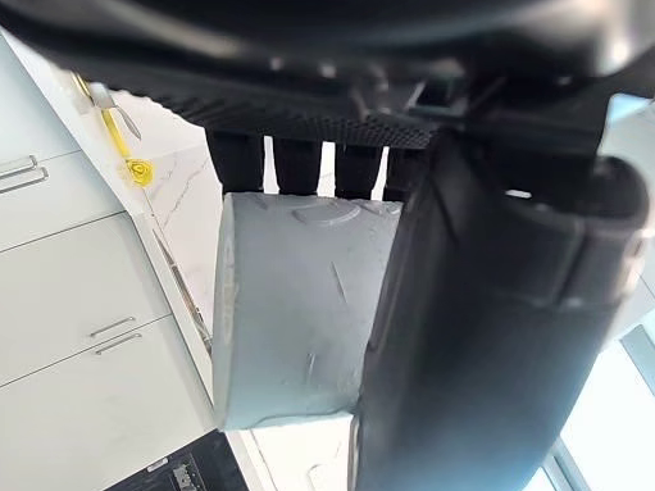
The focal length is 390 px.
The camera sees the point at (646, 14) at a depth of 4.1 cm.
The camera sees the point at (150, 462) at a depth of 129.5 cm.
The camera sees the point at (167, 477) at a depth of 128.6 cm.
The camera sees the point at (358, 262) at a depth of 10.6 cm.
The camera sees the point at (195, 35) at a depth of 4.4 cm.
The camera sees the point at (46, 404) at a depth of 132.2 cm.
